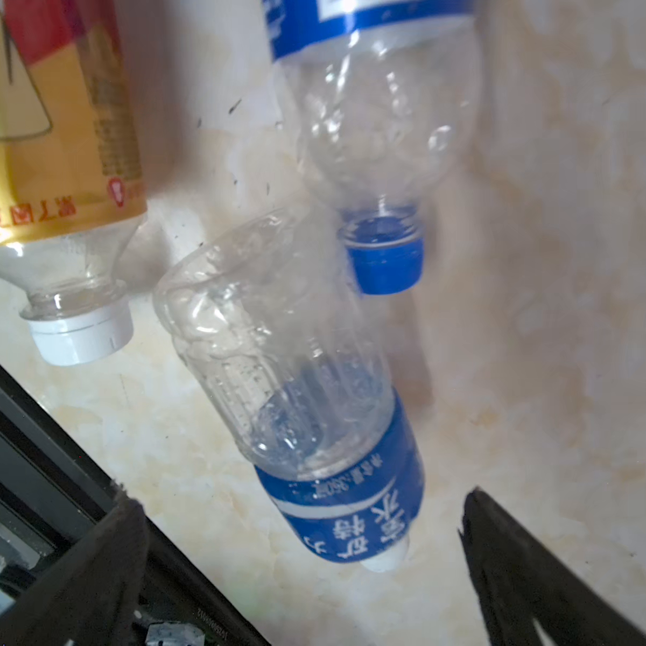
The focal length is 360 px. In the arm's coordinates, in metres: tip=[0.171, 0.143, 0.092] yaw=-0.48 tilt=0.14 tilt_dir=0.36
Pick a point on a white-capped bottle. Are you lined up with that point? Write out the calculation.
White-capped bottle: pixel (287, 392)
Spot straight below the gripper: (292, 445)
Offset right in the image ≈ -0.002 m
Offset up in the image ≈ 0.018 m
Image right, in the arm's axes = (cos(yaw), sin(yaw)) = (cos(-0.48), sin(-0.48)) = (0.887, -0.462)
Image up, in the arm's axes = (-sin(yaw), cos(yaw)) = (0.462, 0.887)
Move = offset right × image right + offset up × image up = -0.002 × (0.887, -0.462) + 0.018 × (0.462, 0.887) = (0.007, 0.017) m
Target = tip + move = (0.171, 0.143) + (0.007, 0.017) = (0.178, 0.160) m
Length of the move = √(0.007² + 0.017²) = 0.018 m
Lined up (within 0.02 m)? 0.018 < 0.02, so yes
